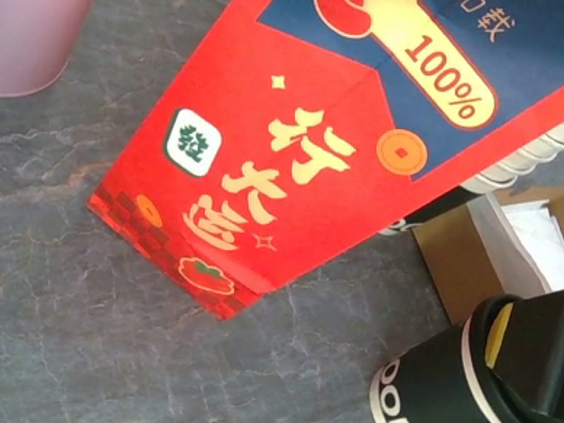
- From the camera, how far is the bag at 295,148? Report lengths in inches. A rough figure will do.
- about 10 in
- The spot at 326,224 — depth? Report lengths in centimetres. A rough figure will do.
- about 26 cm
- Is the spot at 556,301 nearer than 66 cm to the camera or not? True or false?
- true
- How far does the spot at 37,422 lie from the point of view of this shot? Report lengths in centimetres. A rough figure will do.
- about 27 cm
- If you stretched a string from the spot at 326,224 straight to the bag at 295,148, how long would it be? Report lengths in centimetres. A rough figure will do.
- about 4 cm
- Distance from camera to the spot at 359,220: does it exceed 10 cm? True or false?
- true
